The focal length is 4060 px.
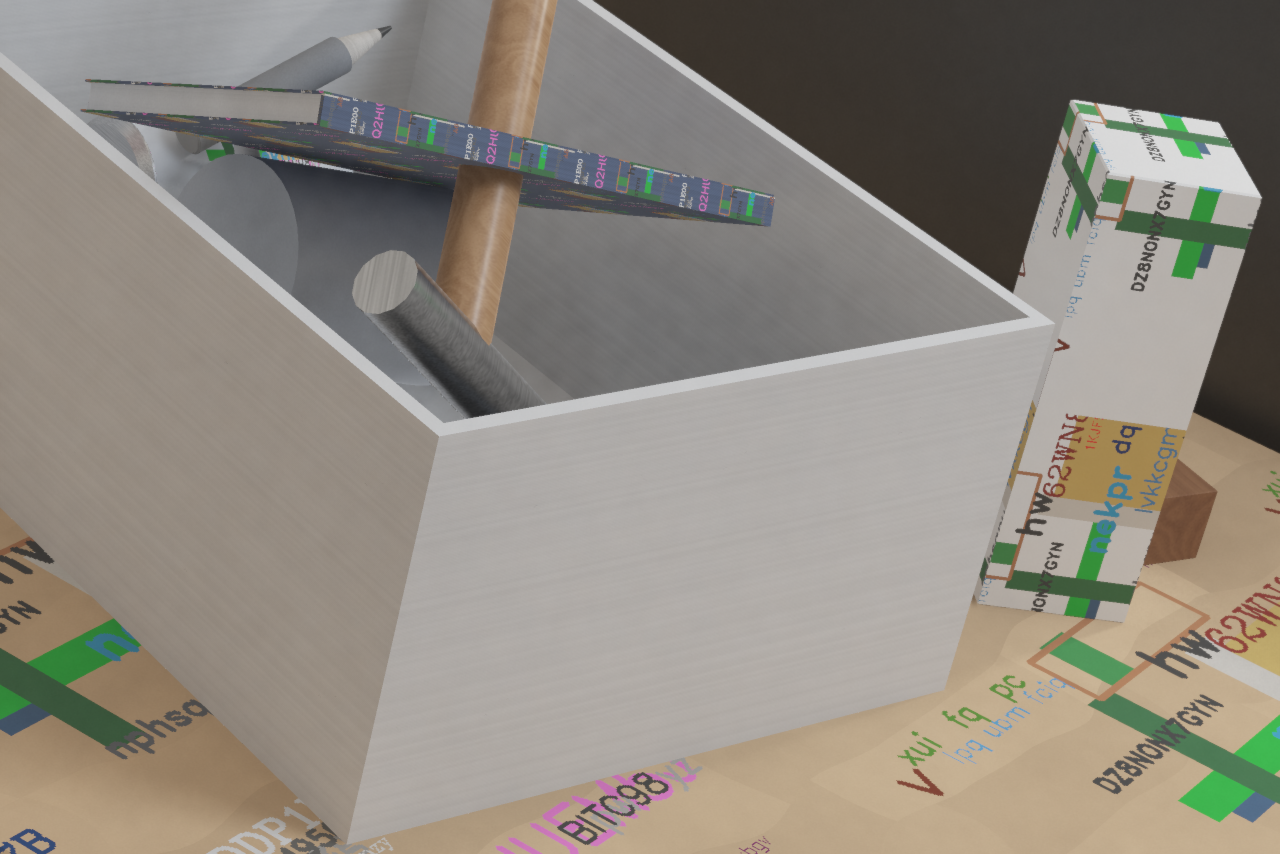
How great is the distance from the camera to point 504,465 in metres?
1.405

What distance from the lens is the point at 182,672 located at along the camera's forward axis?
1521 mm

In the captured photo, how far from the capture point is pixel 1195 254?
5.387 feet

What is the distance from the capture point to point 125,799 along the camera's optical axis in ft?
4.753

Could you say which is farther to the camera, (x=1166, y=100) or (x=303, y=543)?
(x=1166, y=100)

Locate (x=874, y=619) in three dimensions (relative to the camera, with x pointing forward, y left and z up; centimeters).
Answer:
(158.9, -9.2, -7.5)

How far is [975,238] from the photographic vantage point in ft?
6.502

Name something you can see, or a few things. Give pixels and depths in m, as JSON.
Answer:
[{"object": "box", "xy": [1115, 350], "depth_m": 1.659}, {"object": "hammer", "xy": [474, 239], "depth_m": 1.522}]

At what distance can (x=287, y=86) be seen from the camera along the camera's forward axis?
1.694m

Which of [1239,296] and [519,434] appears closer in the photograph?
[519,434]

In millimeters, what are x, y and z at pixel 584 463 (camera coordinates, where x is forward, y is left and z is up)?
(1432, 20, -13)

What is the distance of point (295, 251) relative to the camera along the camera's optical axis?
1.581 m

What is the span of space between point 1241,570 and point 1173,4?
0.277 metres

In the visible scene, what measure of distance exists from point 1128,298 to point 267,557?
0.392m

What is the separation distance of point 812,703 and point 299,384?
27.4 centimetres

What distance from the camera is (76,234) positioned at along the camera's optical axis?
1534 mm

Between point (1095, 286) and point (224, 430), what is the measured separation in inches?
14.93

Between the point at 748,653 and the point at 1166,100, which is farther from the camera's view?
the point at 1166,100
